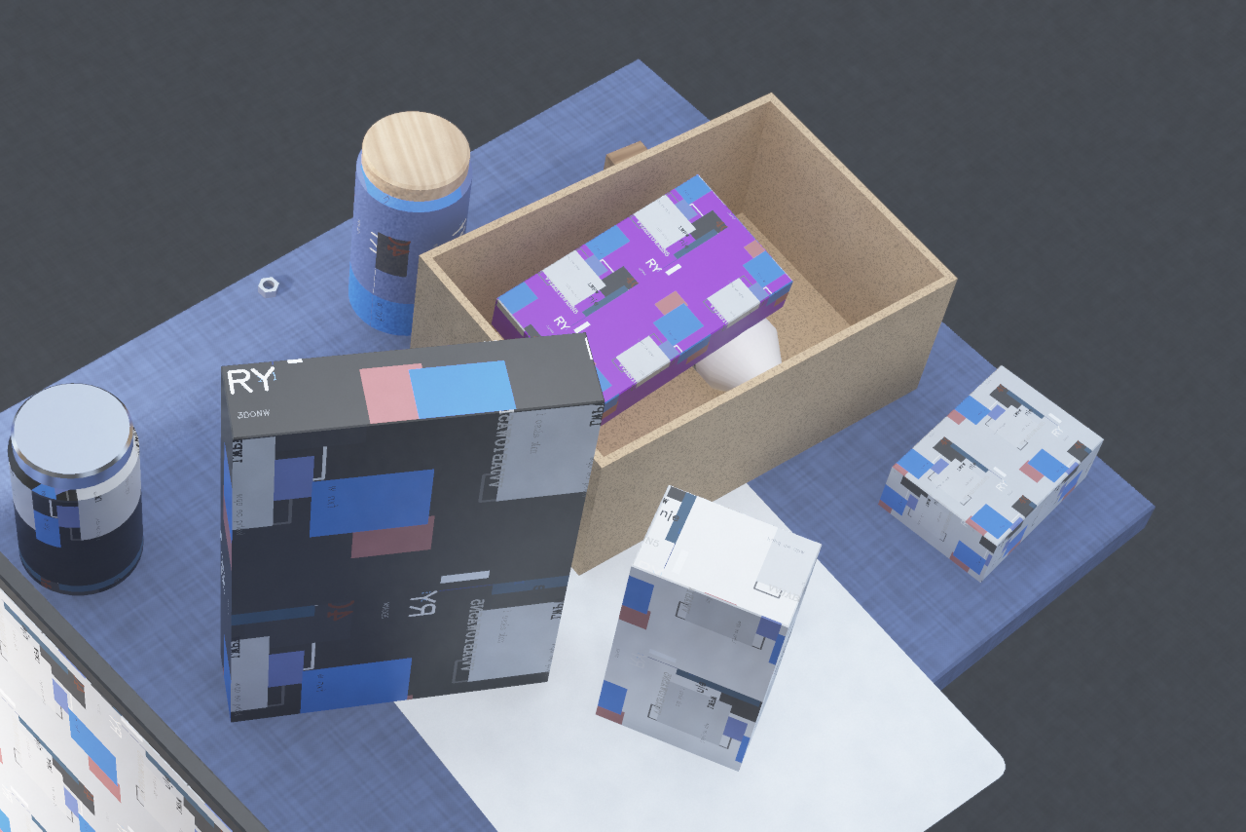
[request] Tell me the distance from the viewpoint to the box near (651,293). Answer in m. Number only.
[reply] 1.60
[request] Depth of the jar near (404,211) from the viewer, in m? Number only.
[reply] 1.57
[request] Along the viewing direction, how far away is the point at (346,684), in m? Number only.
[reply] 1.46
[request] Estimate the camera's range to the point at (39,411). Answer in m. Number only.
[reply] 1.44
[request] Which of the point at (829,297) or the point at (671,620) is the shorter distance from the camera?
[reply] point at (671,620)
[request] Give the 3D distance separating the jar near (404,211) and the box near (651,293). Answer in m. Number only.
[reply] 0.17
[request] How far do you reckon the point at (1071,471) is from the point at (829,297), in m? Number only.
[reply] 0.23
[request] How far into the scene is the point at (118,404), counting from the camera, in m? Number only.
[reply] 1.45
